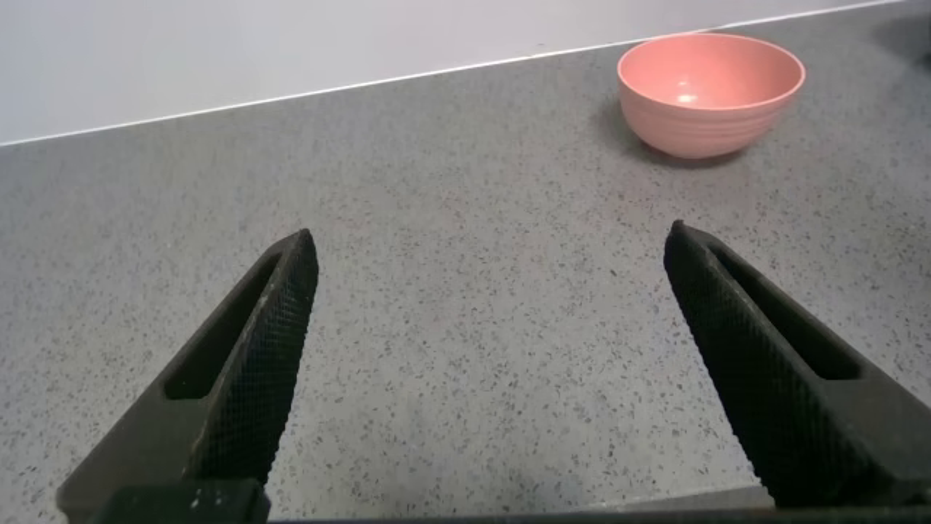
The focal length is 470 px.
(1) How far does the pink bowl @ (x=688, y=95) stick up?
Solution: 7.1 centimeters.
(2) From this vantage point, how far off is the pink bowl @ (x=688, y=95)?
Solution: 46.3 centimeters.
